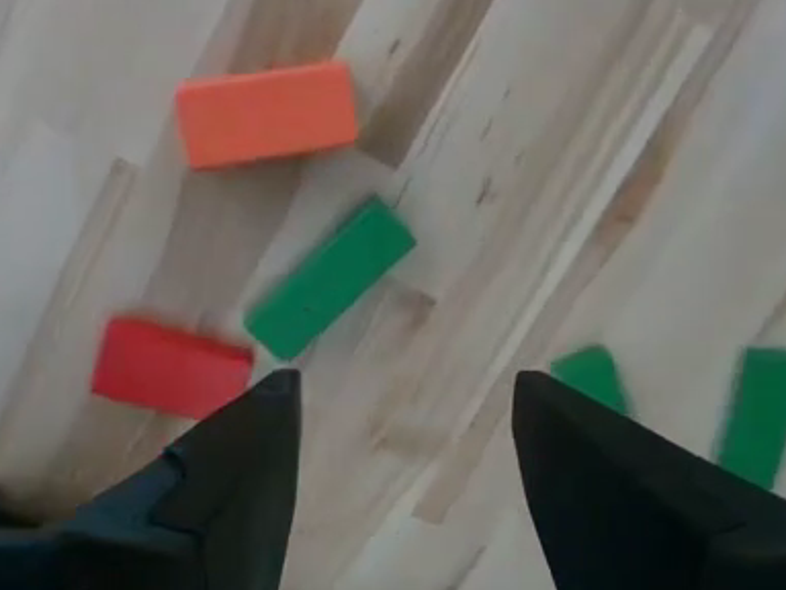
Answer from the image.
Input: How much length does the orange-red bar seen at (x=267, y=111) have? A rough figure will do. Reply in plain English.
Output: The length of the orange-red bar seen at (x=267, y=111) is about 6 cm.
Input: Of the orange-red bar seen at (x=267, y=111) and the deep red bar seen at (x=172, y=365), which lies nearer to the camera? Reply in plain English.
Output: From the camera's viewpoint, the closer of the orange-red bar seen at (x=267, y=111) and the deep red bar seen at (x=172, y=365) is the orange-red bar.
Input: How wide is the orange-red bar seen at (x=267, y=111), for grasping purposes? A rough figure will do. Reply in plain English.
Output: To fit around the orange-red bar seen at (x=267, y=111), the fingers should spread 3 cm.
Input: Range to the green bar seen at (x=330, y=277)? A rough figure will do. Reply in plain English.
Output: The distance from the camera to the green bar seen at (x=330, y=277) is 27 cm.
